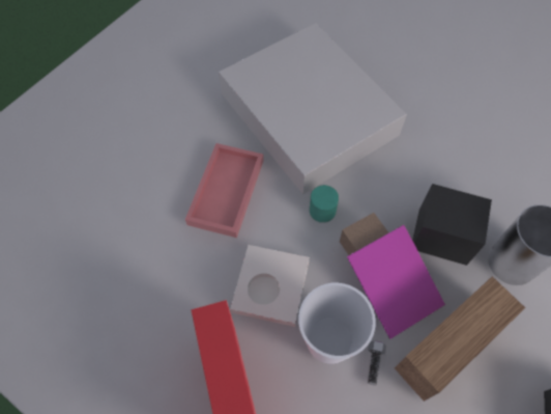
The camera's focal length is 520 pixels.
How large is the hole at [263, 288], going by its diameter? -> 1.6 inches
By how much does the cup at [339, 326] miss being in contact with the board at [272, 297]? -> 0.6 inches
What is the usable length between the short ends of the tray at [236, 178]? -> 4.6 inches
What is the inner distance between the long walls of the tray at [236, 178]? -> 2.4 inches
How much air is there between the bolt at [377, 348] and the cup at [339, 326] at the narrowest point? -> 0.6 inches
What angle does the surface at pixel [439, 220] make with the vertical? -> 90 deg
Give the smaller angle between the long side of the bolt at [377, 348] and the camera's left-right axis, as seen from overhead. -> 77 deg
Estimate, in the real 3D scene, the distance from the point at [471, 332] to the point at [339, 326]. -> 6.2 inches
